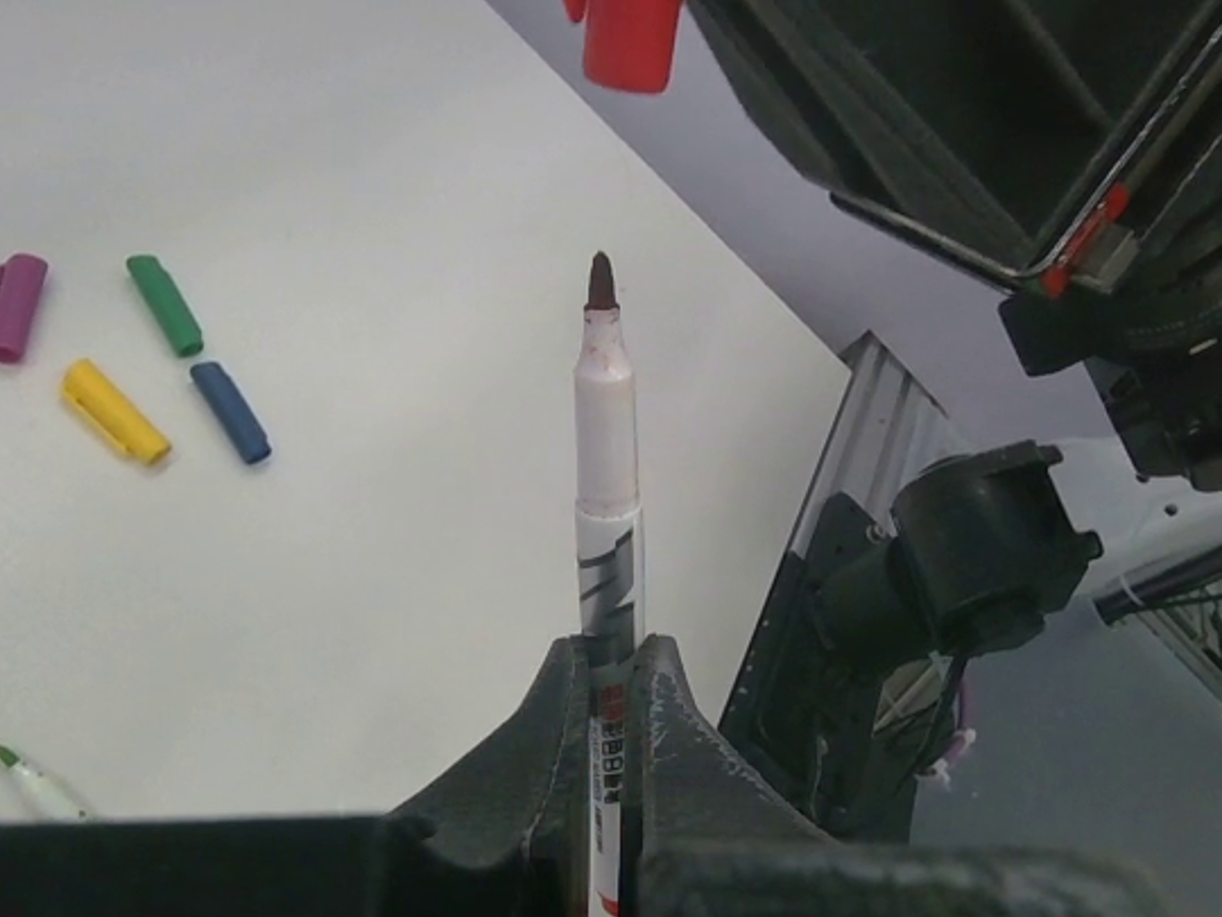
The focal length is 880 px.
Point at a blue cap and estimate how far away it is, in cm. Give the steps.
Location: (236, 417)
Opposite edges: (202, 363), (262, 459)
Size in the image = sqrt((262 - 202)^2 + (459 - 363)^2) = 113 px
Physical size: about 4.3 cm
Depth = focal length * physical size / size in the image = 880 * 4.3 / 113 = 33.5 cm
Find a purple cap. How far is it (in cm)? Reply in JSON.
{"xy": [14, 288], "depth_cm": 30.2}
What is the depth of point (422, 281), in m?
0.438
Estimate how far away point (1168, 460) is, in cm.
26.4
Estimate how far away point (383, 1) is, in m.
0.522
